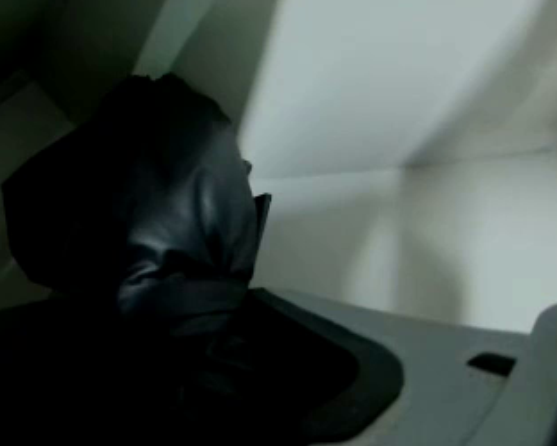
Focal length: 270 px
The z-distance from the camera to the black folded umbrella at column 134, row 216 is 0.086m.
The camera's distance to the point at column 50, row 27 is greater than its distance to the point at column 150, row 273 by 0.032m.
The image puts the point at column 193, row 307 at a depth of 0.100m.
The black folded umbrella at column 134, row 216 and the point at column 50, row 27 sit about 0.196m from each other.
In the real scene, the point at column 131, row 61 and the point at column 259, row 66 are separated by 0.094m, point to point.
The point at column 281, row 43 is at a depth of 0.120m.
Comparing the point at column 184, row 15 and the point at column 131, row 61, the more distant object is the point at column 131, row 61.
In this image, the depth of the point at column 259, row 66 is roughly 0.132m.
